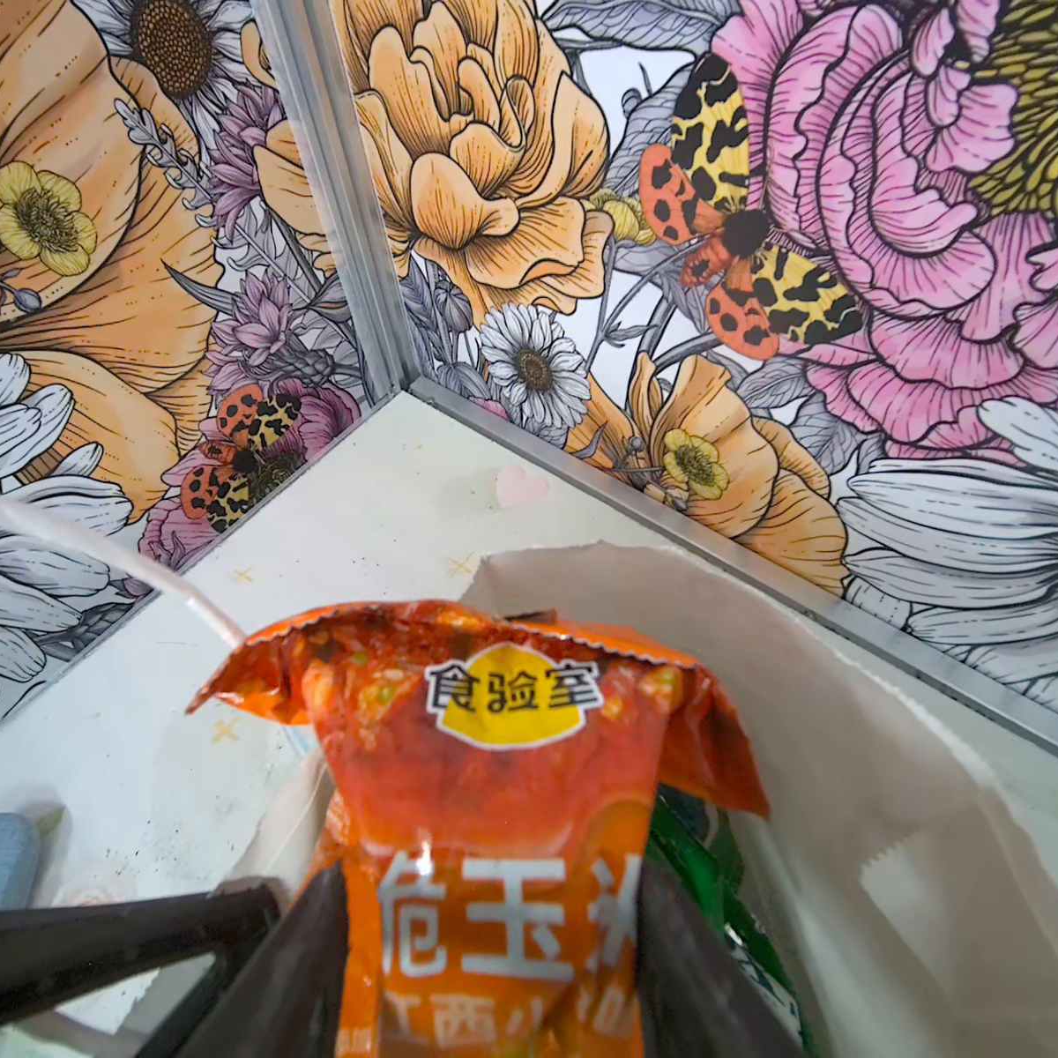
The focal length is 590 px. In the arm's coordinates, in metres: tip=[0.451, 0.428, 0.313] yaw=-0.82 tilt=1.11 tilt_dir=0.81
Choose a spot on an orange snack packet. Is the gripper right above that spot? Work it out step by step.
Orange snack packet: at (502, 779)
Going straight down, the gripper lands at: (482, 899)
Offset right in the picture ≈ 0.006 m
Offset up in the picture ≈ 0.011 m
Picture right, in the arm's axes = (cos(yaw), sin(yaw)) = (cos(-0.82), sin(-0.82)) = (0.682, -0.731)
Picture up, in the arm's axes = (-sin(yaw), cos(yaw)) = (0.731, 0.682)
Move = offset right × picture right + offset up × picture up = 0.006 × (0.682, -0.731) + 0.011 × (0.731, 0.682) = (0.012, 0.003) m
Goal = tip + move = (0.451, 0.428) + (0.012, 0.003) = (0.463, 0.431) m
Distance to move = √(0.012² + 0.003²) = 0.012 m
Lined up (within 0.02 m)? 0.012 < 0.02, so yes
